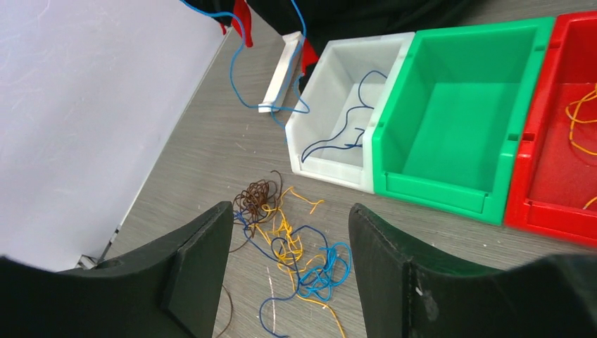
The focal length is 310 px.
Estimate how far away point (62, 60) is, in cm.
60.4
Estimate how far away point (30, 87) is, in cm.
57.4
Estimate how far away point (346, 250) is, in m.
0.35
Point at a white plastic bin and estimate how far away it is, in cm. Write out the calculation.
Position in the image: (353, 56)
Edges: (324, 180), (361, 38)
Apparent size = √((361 − 324)² + (180 − 38)²) = 147 px
True size ≈ 18.4 cm
Distance = focal length × true size / apparent size = 310 × 18.4 / 147 = 38.8 cm
